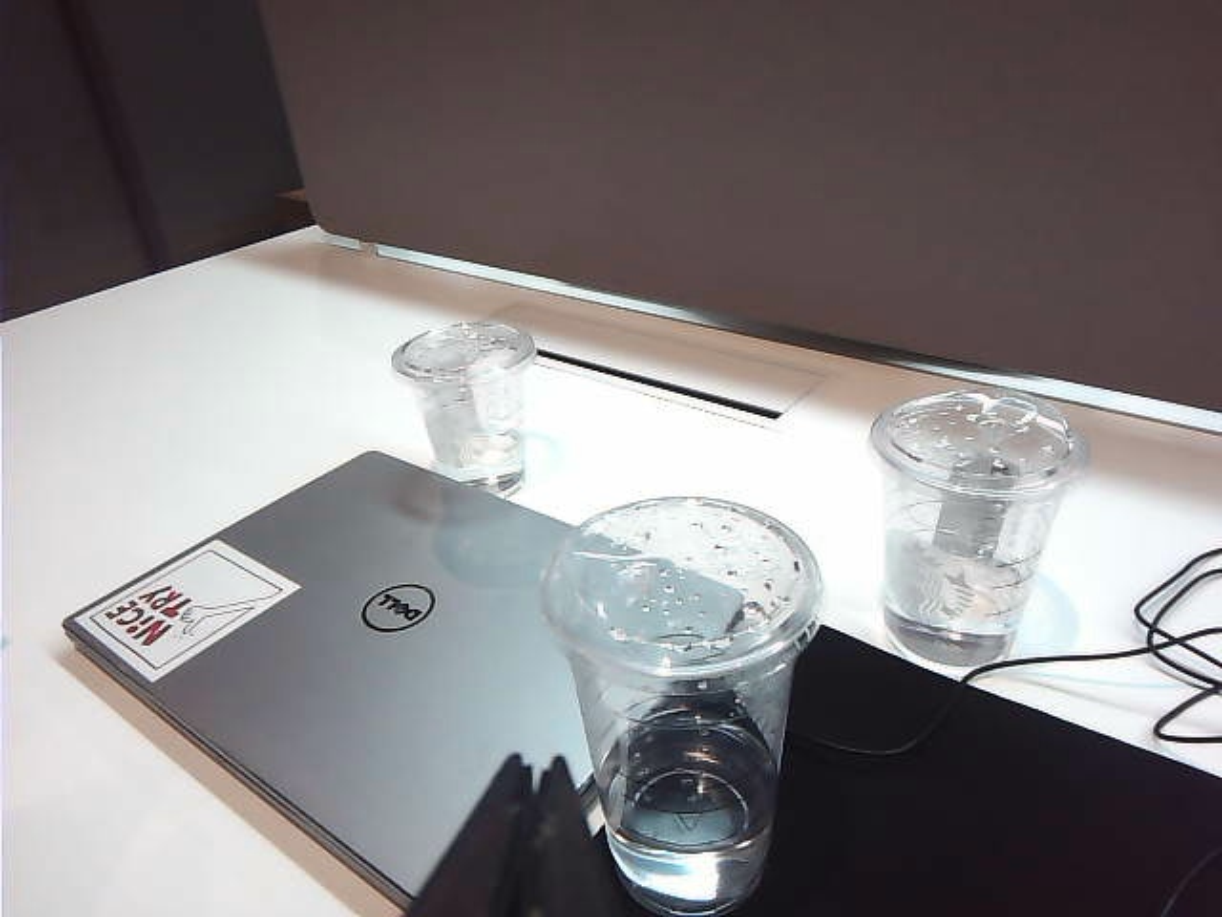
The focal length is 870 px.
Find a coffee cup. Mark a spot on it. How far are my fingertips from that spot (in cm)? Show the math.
Where the fingertips would meet: pixel (540, 794), depth ~ 9.6 cm
Coffee cup: pixel (680, 707), depth ~ 27.3 cm
Forward = object depth - fingertip depth = 27.3 - 9.6 = 17.7 cm
Right of the fingertips ~ 2.7 cm
Down from the fingertips ~ 4.2 cm
Total distance = sqrt(forward**2 + right**2 + down**2) = sqrt(17.7**2 + 2.7**2 + 4.2**2) = 18.4 cm
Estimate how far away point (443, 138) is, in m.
0.980
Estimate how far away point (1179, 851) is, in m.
0.350
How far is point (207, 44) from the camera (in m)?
3.322
